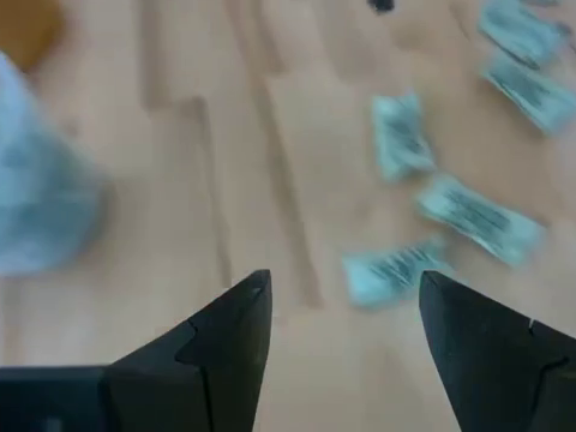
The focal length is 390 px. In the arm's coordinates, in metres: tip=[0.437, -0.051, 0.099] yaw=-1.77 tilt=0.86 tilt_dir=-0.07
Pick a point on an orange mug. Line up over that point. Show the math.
Orange mug: pixel (18, 24)
Where the gripper would land: (360, 345)
Gap right in the picture ~ -0.227 m
Gap up in the picture ~ 0.217 m
Picture right, in the arm's axes = (cos(yaw), sin(yaw)) = (cos(-1.77), sin(-1.77)) = (-0.198, -0.980)
Picture up, in the arm's axes = (-sin(yaw), cos(yaw)) = (0.980, -0.198)
Move = gap right * picture right + gap up * picture up = -0.227 * (-0.198, -0.980) + 0.217 * (0.980, -0.198) = (0.258, 0.179) m
Target = tip + move = (0.437, -0.051) + (0.258, 0.179) = (0.695, 0.128) m
Length of the move = sqrt(0.258**2 + 0.179**2) = 0.314 m
Lined up already (within 0.02 m)? 0.314 >= 0.02, so no
